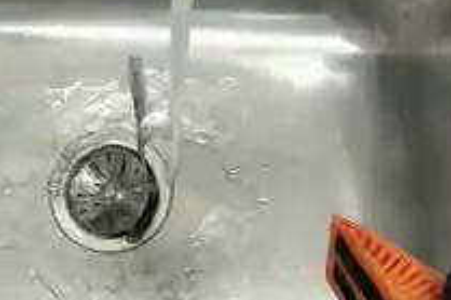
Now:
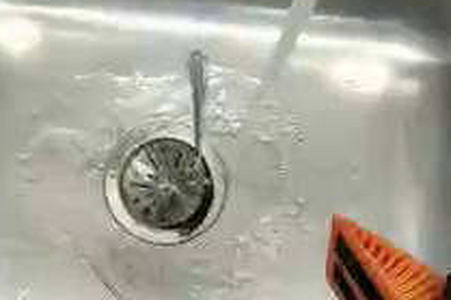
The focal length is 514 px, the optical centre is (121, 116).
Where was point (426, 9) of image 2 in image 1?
[349, 1]
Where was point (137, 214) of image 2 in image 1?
[85, 225]
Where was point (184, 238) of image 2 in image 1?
[133, 245]
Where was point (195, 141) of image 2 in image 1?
[138, 147]
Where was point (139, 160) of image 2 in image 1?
[84, 170]
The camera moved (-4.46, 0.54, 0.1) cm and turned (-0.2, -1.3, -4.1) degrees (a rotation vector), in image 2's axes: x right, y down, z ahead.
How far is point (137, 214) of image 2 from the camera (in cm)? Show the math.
Match in image 1: (85, 225)
Lens distortion: small
With the camera's turn undone = (85, 225) rotated by (0.2, 1.3, 4.1) degrees = (89, 221)
Parallax in x = 89 - 137 = -48 px
Pixels from centre = 89 - 121 = -32 px
Depth = (focal length · move right - pixels from centre · move ahead) / parallax = (514 · (-4.46) - (-32) · 0.1) / (-48) = (-2292.44 - (-3.2)) / (-48) = -2289.24 / (-48) = 47.7 cm
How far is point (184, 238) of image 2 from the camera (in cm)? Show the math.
Match in image 1: (133, 245)
Lens distortion: small
With the camera's turn undone = (133, 245) rotated by (0.2, 1.3, 4.1) degrees = (135, 244)
Parallax in x = 135 - 184 = -49 px
Pixels from centre = 135 - 121 = 14 px
Depth = (focal length · move right - pixels from centre · move ahead) / parallax = (514 · (-4.46) - 14 · 0.1) / (-49) = (-2292.44 - 1.4) / (-49) = -2293.84 / (-49) = 46.8 cm
